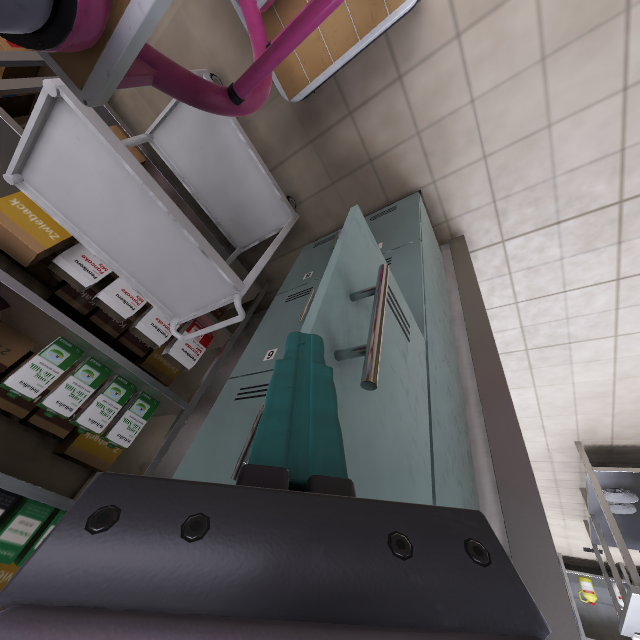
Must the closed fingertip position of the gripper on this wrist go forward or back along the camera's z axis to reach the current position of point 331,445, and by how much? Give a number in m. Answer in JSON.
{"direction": "back", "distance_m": 0.084}

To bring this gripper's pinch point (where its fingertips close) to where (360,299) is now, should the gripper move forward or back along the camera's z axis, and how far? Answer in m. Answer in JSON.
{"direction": "forward", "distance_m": 0.140}

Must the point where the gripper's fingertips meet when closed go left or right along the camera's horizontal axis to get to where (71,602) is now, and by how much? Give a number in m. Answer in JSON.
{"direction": "left", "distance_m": 0.023}

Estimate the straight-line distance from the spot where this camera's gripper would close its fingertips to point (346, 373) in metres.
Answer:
0.084

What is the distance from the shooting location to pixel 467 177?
114.3 cm

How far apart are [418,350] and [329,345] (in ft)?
0.967

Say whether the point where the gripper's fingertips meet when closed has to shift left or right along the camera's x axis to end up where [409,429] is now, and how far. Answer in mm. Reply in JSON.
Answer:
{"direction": "right", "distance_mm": 120}

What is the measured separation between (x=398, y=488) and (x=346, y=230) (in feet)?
0.937

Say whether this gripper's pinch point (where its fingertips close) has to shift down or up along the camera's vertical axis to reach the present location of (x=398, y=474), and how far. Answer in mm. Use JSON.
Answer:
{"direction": "down", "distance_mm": 142}

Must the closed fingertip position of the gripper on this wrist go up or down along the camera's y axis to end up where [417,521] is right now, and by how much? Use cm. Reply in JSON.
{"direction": "down", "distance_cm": 2.5}

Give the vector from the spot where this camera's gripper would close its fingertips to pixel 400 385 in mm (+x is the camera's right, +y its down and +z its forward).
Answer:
(113, 68, 181)

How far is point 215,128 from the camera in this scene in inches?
44.48

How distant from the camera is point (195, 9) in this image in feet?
3.251

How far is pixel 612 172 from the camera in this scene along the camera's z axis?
102.3 cm

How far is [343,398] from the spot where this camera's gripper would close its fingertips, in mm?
80

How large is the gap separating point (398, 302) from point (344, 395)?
0.834 feet

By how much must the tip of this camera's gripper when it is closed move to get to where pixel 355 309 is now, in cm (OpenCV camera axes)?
(4.7, -2.7, 12.1)

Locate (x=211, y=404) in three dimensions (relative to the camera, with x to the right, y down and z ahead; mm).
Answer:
(-579, 451, 1450)

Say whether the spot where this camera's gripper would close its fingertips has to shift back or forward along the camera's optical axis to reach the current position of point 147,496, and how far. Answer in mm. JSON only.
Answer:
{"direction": "back", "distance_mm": 117}

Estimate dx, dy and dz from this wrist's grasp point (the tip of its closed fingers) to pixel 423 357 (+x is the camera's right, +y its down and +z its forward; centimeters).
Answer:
(19.5, 5.2, 32.0)
